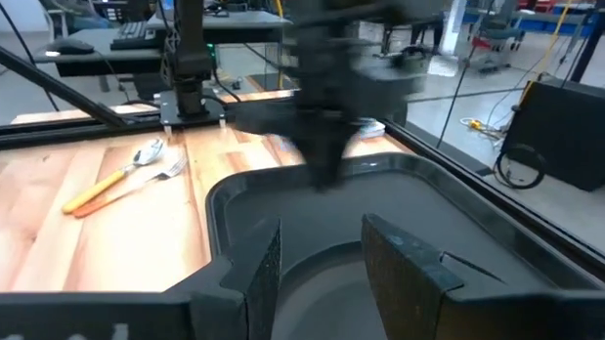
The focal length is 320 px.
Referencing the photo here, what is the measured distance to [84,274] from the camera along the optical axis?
325 mm

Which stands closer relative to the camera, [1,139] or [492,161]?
[1,139]

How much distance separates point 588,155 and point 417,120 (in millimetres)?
1278

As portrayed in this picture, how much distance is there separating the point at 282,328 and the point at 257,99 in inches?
23.49

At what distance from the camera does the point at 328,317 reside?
30.0 centimetres

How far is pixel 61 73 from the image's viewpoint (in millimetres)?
927

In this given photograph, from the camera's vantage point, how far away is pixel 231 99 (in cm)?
74.2

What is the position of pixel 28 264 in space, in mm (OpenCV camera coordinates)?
(-296, 102, 332)

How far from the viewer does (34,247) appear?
13.89 inches

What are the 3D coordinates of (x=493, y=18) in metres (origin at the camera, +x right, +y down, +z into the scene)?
(2.818, -2.247, 4.701)

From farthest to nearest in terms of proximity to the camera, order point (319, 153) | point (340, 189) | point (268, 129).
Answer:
1. point (340, 189)
2. point (319, 153)
3. point (268, 129)

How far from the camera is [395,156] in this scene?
534mm

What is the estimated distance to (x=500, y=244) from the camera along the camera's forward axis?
39.5cm

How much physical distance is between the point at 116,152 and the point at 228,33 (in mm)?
653

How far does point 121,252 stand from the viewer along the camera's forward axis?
0.354 meters

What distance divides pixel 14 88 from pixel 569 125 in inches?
185.43

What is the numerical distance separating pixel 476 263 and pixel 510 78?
495.3 centimetres

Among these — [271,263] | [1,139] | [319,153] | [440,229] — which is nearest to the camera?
[271,263]

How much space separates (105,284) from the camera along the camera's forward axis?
316 millimetres

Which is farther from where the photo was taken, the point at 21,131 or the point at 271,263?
the point at 21,131

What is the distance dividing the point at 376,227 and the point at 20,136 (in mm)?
710

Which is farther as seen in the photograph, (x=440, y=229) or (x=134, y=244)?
(x=440, y=229)

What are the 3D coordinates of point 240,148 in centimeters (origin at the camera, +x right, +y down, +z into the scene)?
(-11.3, -4.1, 58.1)
